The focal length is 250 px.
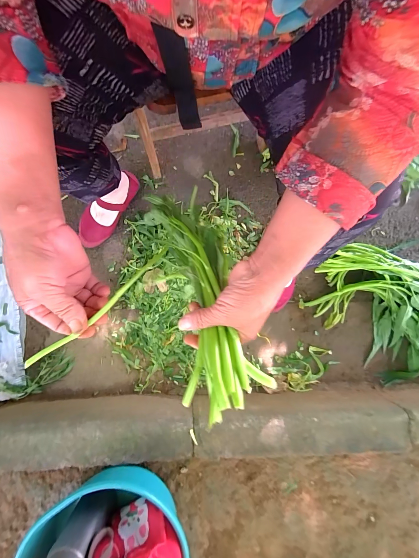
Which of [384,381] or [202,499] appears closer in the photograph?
[202,499]

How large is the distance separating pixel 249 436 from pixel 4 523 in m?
0.576

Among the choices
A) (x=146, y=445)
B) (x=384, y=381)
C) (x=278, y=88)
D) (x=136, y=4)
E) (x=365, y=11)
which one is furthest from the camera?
(x=384, y=381)

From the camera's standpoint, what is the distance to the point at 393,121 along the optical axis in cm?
20.0

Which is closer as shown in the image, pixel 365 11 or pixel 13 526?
pixel 365 11

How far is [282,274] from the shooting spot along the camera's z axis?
245 millimetres

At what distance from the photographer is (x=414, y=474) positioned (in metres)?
0.614

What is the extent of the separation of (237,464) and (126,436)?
0.262 m

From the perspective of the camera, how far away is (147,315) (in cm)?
67.9

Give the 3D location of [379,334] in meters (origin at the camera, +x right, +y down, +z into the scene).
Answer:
(0.484, 0.156, 0.727)

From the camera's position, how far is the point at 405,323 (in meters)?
0.692

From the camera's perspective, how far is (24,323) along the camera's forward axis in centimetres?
66.8

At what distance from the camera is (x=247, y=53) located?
271 mm

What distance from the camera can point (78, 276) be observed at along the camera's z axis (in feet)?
0.925

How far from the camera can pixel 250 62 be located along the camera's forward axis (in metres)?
0.283

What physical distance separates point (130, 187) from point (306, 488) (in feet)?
2.781

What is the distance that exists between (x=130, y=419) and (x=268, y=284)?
51.0cm

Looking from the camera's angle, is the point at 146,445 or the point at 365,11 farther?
the point at 146,445

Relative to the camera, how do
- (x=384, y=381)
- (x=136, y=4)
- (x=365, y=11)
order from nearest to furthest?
(x=365, y=11) < (x=136, y=4) < (x=384, y=381)

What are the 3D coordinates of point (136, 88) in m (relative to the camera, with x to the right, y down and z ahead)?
(-0.104, -0.272, 0.333)

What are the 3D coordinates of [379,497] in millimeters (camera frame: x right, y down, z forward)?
(390, 503, 603)

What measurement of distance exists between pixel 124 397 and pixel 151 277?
32.9 cm

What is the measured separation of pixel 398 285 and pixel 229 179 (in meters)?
0.553
